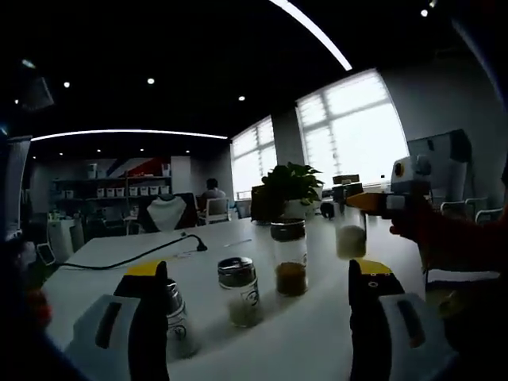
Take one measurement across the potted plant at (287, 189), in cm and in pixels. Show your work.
True size ≈ 36.8 cm
Endpoints: (259, 191), (315, 189)
Apparent size = √((315 − 259)² + (191 − 189)²) = 56 px
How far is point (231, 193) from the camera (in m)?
4.596
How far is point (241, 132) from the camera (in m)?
4.102
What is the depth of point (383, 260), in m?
0.256
